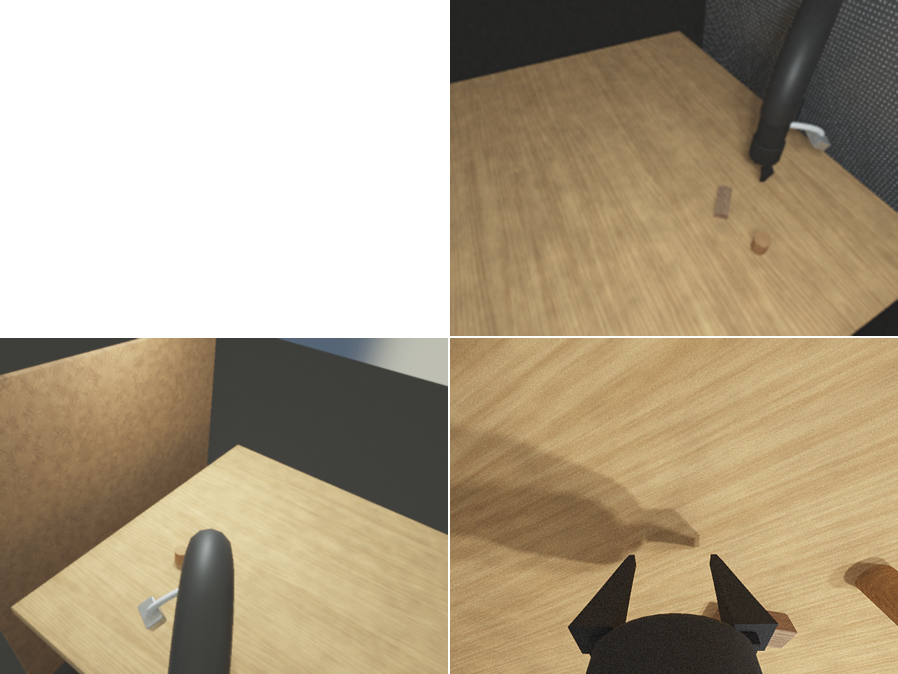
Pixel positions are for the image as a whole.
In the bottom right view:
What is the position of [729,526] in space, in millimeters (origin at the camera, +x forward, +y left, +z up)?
(150, -47, -17)

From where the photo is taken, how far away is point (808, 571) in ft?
0.582

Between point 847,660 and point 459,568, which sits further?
point 847,660

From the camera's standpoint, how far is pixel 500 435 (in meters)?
0.113

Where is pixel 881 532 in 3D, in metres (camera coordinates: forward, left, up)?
(0.156, -0.181, -0.023)

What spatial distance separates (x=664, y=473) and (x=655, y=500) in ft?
0.075

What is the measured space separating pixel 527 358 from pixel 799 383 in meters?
0.152

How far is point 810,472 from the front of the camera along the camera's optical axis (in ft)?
0.424

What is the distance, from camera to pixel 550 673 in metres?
0.270

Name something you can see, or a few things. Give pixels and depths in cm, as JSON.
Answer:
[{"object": "cylinder", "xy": [881, 589], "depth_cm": 16.4}]

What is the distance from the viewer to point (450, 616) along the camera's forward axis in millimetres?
199

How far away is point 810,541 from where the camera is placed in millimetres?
159

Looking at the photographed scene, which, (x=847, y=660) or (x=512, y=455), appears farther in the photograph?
(x=847, y=660)

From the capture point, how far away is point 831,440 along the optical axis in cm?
11.9

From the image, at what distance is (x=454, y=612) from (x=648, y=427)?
29.2 cm

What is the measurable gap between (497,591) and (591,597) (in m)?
0.092

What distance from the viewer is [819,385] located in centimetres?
10.4

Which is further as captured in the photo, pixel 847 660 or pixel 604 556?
pixel 847 660
